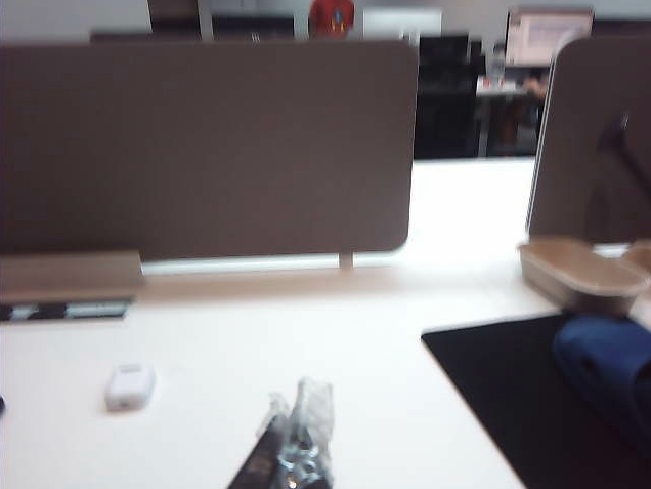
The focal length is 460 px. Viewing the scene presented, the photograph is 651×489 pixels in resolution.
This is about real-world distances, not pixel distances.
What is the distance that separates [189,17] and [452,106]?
1850 mm

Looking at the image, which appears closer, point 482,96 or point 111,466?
point 111,466

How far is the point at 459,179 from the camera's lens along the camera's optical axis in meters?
1.290

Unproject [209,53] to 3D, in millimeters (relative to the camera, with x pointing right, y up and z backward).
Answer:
(-157, 257, -633)

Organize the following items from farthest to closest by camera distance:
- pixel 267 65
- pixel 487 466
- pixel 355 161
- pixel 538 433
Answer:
pixel 355 161
pixel 267 65
pixel 538 433
pixel 487 466

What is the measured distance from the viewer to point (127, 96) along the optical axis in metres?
0.648

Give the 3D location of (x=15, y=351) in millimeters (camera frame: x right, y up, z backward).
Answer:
(-381, -131, -580)

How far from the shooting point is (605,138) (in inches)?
27.26

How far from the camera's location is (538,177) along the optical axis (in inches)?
28.57

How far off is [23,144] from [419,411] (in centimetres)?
63.6

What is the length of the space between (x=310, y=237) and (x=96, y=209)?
326 millimetres

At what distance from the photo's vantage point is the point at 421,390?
499 mm

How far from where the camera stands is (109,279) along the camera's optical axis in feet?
2.359

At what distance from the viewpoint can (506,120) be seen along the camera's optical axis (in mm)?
3437

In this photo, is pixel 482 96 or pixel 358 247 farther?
pixel 482 96

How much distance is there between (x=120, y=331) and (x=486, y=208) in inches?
31.41

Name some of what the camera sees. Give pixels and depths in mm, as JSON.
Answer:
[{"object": "black mat", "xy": [510, 378], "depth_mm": 510}, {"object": "case", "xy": [130, 384], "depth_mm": 487}, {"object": "tray", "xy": [581, 272], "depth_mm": 719}]

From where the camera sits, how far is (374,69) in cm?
65.3
